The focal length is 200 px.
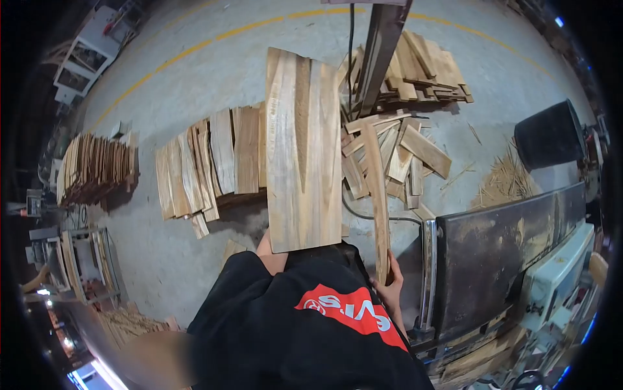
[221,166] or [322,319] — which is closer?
[322,319]

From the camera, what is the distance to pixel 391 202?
4.469 feet

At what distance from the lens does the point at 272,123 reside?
0.409 metres

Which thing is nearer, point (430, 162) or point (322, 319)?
point (322, 319)

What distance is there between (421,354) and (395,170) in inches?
44.15

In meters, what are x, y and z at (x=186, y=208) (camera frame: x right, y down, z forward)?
(-0.686, 0.050, 0.953)

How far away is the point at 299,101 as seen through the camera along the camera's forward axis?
45.2 centimetres

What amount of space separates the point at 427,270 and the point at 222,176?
1022mm

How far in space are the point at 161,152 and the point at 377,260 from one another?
1395 millimetres

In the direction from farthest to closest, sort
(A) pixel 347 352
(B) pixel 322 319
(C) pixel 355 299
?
(C) pixel 355 299
(B) pixel 322 319
(A) pixel 347 352

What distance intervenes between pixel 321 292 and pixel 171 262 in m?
1.818

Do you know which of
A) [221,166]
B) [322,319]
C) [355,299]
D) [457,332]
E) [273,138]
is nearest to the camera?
[322,319]

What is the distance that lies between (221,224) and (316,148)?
4.265 feet

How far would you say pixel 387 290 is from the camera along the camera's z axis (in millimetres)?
477

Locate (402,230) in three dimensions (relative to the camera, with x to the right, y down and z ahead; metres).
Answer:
(0.679, 0.235, 1.354)

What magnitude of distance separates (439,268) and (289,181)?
0.541 m

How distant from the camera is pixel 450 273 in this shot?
1.605 ft

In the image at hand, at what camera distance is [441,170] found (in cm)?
130.1

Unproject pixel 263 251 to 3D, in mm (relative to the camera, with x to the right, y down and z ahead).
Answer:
(-100, 111, 408)

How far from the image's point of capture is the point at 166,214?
1044 mm

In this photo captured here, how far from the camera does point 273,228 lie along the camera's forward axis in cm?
41.3

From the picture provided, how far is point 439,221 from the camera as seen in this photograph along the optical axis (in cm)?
54.7

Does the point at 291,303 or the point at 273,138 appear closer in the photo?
the point at 291,303
